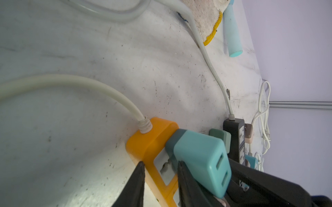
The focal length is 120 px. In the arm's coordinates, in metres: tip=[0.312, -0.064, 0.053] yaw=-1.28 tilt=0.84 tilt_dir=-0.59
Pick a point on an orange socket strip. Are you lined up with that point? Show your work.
Orange socket strip: at (149, 141)
Spot straight below the gripper: (154, 164)
Error right in the image ≈ -0.004 m
Error up in the image ≈ 0.019 m
Image right, in the arm's axes = (cos(yaw), sin(yaw)) = (cos(-1.28), sin(-1.28)) = (0.287, -0.958)
Image up, in the arm's axes = (-sin(yaw), cos(yaw)) = (0.958, 0.287)
Move = error right × image right + error up × image up = -0.004 × (0.287, -0.958) + 0.019 × (0.958, 0.287) = (0.017, 0.009) m
New position = tip + move = (0.312, -0.064) + (0.017, 0.009) = (0.329, -0.055) m
Distance to move = √(0.017² + 0.009²) = 0.019 m
Lined up (within 0.02 m)? 0.019 < 0.02, so yes
